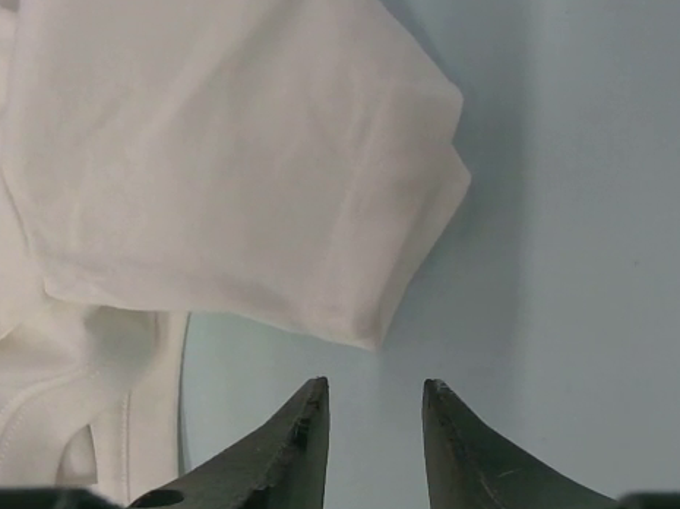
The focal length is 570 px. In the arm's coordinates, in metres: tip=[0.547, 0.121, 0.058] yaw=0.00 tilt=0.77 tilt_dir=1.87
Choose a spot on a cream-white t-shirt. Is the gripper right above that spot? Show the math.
Cream-white t-shirt: pixel (225, 173)
Spot straight below the gripper: (402, 363)
Error right in the picture ≈ -0.045 m
Error up in the picture ≈ 0.057 m
Picture right, in the arm's axes = (cos(yaw), sin(yaw)) = (cos(0.00), sin(0.00)) = (1.000, 0.000)
Picture up, in the arm's axes = (-sin(yaw), cos(yaw)) = (0.000, 1.000)
Move = error right * picture right + error up * picture up = -0.045 * (1.000, 0.000) + 0.057 * (0.000, 1.000) = (-0.045, 0.057) m
New position = tip + move = (0.547, 0.121) + (-0.045, 0.057) = (0.502, 0.178) m
Distance to move = sqrt((-0.045)^2 + 0.057^2) = 0.073 m
Lined up (within 0.02 m)? 0.073 >= 0.02, so no
